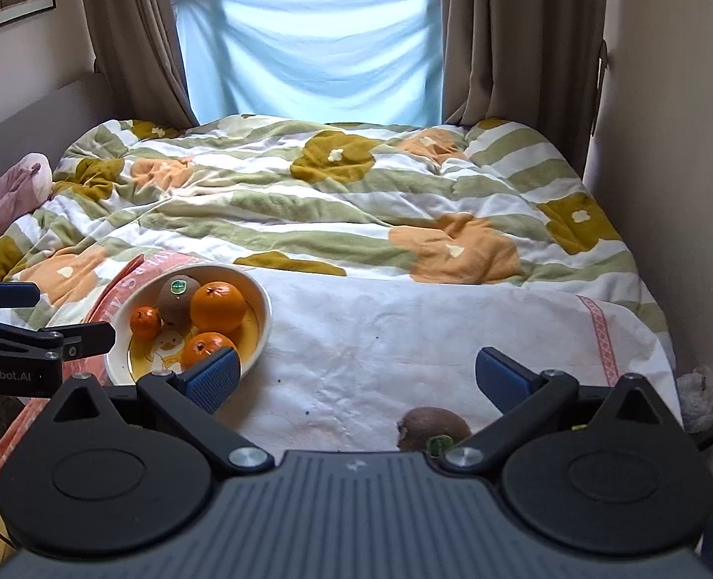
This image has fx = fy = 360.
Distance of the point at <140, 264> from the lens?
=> 493 mm.
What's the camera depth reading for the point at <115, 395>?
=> 77 mm.
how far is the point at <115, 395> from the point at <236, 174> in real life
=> 1049 mm.
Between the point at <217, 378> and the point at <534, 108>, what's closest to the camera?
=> The point at <217, 378>.
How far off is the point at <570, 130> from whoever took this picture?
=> 1170 mm.
